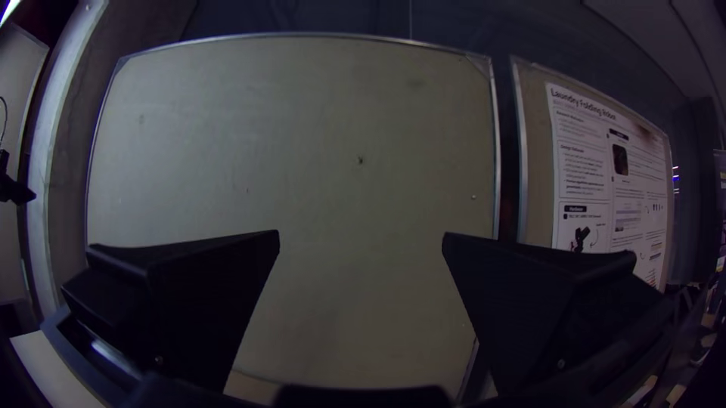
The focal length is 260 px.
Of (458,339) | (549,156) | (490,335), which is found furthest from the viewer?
(549,156)

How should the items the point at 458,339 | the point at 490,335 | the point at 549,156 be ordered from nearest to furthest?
the point at 490,335, the point at 458,339, the point at 549,156

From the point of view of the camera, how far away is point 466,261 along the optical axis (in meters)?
0.085

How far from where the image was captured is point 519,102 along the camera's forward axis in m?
0.660

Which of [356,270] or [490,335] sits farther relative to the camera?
[356,270]

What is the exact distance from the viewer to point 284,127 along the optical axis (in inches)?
26.35

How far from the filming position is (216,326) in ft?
0.190

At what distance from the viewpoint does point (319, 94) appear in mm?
687

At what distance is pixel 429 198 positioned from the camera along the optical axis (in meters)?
0.644

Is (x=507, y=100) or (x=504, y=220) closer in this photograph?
(x=504, y=220)

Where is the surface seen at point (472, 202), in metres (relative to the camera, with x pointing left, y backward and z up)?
(-0.293, -0.644, -0.081)

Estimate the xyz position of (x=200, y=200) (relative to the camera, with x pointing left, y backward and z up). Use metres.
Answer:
(0.455, -0.632, -0.080)

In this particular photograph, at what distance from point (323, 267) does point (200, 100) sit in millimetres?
624

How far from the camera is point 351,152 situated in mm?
661

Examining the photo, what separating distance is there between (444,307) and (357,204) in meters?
0.362

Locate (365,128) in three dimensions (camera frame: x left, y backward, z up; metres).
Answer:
(-0.010, -0.671, 0.114)

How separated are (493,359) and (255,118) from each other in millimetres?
731

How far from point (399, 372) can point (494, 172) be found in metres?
0.627

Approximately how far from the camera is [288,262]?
61.2 cm

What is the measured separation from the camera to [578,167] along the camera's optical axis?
0.628 m

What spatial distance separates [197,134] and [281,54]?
0.355 metres

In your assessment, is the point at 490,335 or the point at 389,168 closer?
the point at 490,335

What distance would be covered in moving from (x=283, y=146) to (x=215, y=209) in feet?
0.855
